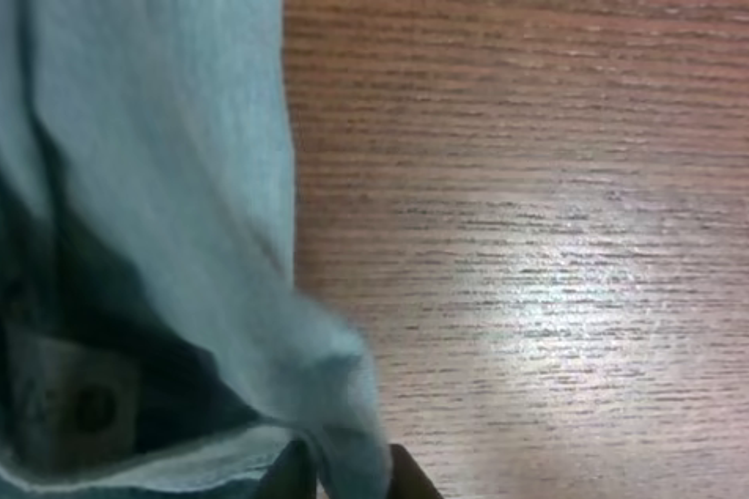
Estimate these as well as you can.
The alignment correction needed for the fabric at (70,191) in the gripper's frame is 4.7 centimeters to the left and 4.9 centimeters up.
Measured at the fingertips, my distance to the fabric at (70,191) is 6.9 centimeters.
